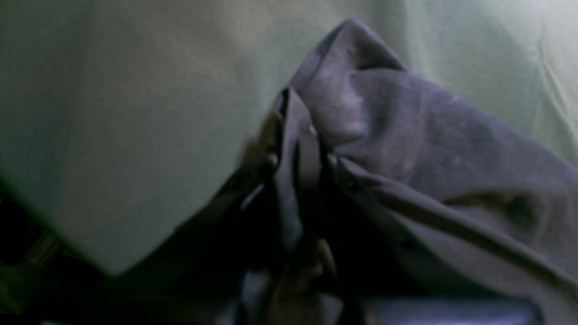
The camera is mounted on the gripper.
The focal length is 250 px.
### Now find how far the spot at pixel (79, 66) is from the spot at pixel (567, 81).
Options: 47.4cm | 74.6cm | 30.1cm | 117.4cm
30.1cm

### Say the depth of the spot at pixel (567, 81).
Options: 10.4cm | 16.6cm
16.6cm

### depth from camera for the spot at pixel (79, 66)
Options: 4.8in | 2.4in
4.8in

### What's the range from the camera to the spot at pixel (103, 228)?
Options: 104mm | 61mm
104mm

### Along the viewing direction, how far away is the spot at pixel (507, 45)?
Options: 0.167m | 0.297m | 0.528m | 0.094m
0.167m

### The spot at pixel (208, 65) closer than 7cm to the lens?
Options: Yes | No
No

